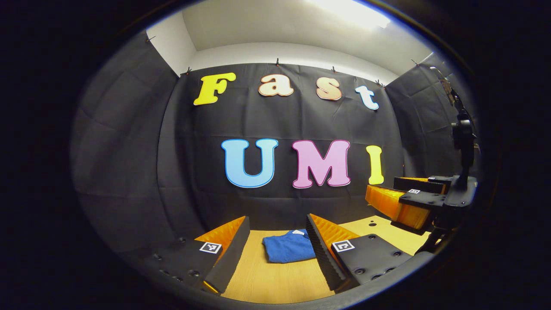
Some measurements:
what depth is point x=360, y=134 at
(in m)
0.771 m
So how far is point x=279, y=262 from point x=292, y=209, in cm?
40.2 cm
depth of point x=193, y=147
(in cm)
76.5 cm
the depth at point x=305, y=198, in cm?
76.1 cm
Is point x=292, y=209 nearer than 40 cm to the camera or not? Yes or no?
No
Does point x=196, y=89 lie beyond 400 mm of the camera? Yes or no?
Yes
